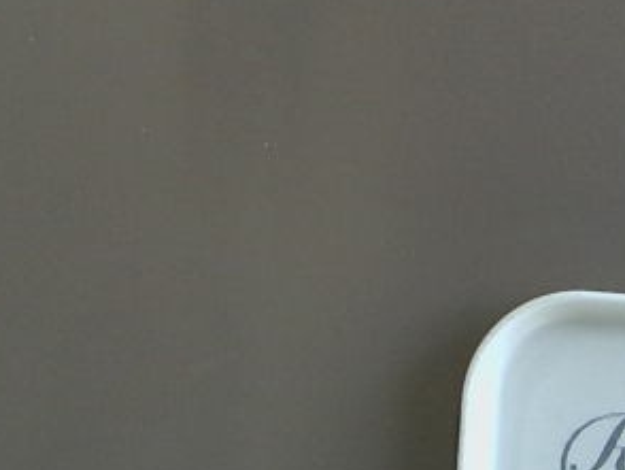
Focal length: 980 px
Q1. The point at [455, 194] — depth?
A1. 308 millimeters

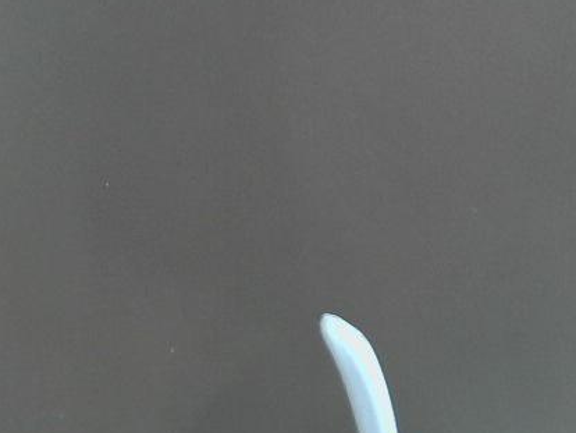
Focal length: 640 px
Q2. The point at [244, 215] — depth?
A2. 263 millimeters

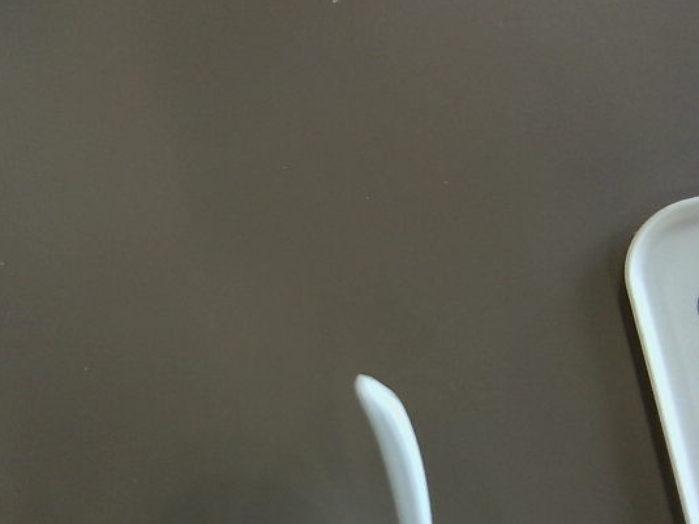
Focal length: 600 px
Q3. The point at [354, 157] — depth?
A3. 336 millimeters

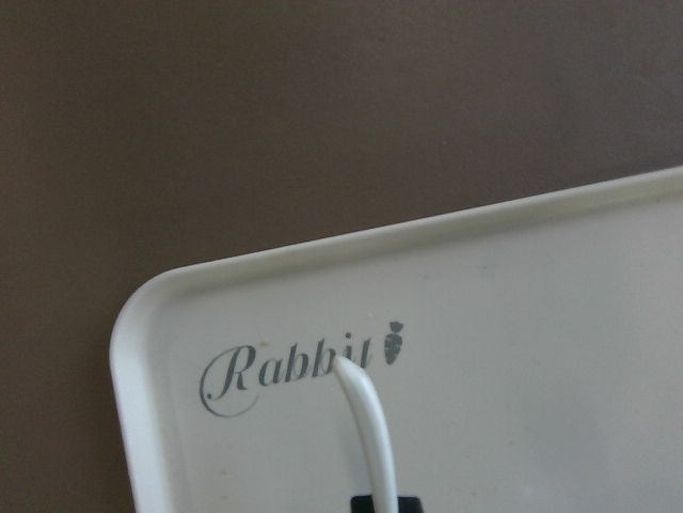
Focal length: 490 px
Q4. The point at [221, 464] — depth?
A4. 202 millimeters

